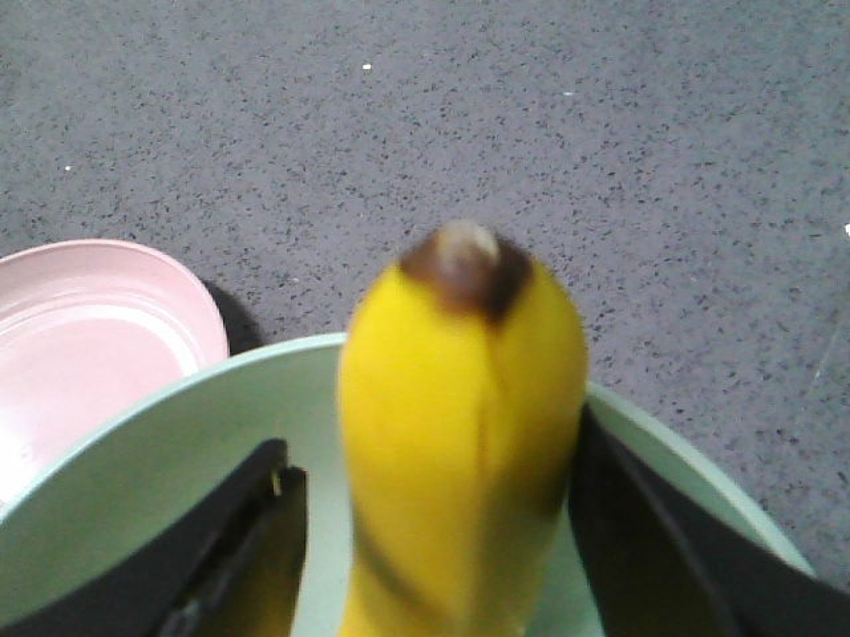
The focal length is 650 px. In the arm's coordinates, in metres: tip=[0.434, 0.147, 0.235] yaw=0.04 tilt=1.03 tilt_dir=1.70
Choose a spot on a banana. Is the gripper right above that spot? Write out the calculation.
Banana: pixel (465, 357)
Spot straight below the gripper: (437, 482)
Gap right in the image ≈ 0.010 m
Gap up in the image ≈ 0.001 m
Image right, in the arm's axes = (cos(yaw), sin(yaw)) = (cos(0.04), sin(0.04)) = (0.999, 0.040)
Image up, in the arm's axes = (-sin(yaw), cos(yaw)) = (-0.040, 0.999)
Move = gap right × image right + gap up × image up = 0.010 × (0.999, 0.040) + 0.001 × (-0.040, 0.999) = (0.010, 0.001) m
New position = tip + move = (0.434, 0.147) + (0.010, 0.001) = (0.444, 0.148) m
Distance to move = √(0.010² + 0.001²) = 0.010 m
Lined up (within 0.02 m)? 0.010 < 0.02, so yes
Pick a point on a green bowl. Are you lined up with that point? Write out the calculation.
Green bowl: pixel (146, 467)
Spot straight below the gripper: (437, 482)
Gap right in the image ≈ -0.081 m
Gap up in the image ≈ 0.025 m
Image right, in the arm's axes = (cos(yaw), sin(yaw)) = (cos(0.04), sin(0.04)) = (0.999, 0.040)
Image up, in the arm's axes = (-sin(yaw), cos(yaw)) = (-0.040, 0.999)
Move = gap right × image right + gap up × image up = -0.081 × (0.999, 0.040) + 0.025 × (-0.040, 0.999) = (-0.082, 0.022) m
New position = tip + move = (0.434, 0.147) + (-0.082, 0.022) = (0.352, 0.169) m
Distance to move = √((-0.082)² + 0.022²) = 0.085 m
Lined up (within 0.02 m)? 0.085 ≥ 0.02, so no
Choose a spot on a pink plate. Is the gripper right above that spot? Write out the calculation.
Pink plate: pixel (108, 321)
Spot straight below the gripper: (437, 482)
Gap right in the image ≈ -0.172 m
Gap up in the image ≈ 0.140 m
Image right, in the arm's axes = (cos(yaw), sin(yaw)) = (cos(0.04), sin(0.04)) = (0.999, 0.040)
Image up, in the arm's axes = (-sin(yaw), cos(yaw)) = (-0.040, 0.999)
Move = gap right × image right + gap up × image up = -0.172 × (0.999, 0.040) + 0.140 × (-0.040, 0.999) = (-0.177, 0.133) m
New position = tip + move = (0.434, 0.147) + (-0.177, 0.133) = (0.257, 0.280) m
Distance to move = √((-0.177)² + 0.133²) = 0.221 m
Lined up (within 0.02 m)? 0.221 ≥ 0.02, so no
